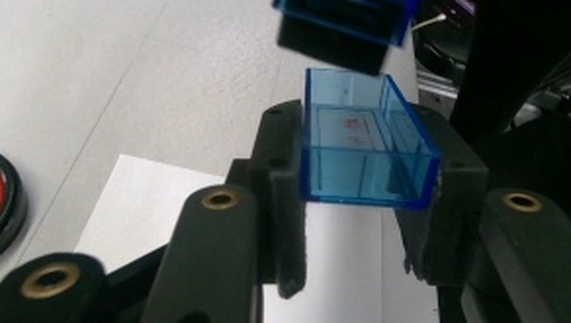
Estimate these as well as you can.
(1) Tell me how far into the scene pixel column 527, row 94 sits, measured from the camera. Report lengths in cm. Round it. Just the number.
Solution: 42
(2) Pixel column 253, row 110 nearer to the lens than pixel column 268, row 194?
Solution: No
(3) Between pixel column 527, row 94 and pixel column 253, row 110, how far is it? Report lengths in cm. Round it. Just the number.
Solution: 31
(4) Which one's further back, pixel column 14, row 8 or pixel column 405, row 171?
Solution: pixel column 14, row 8
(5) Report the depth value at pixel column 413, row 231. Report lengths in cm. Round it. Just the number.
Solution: 9
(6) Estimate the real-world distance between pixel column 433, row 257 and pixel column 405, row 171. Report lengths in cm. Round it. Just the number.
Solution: 2
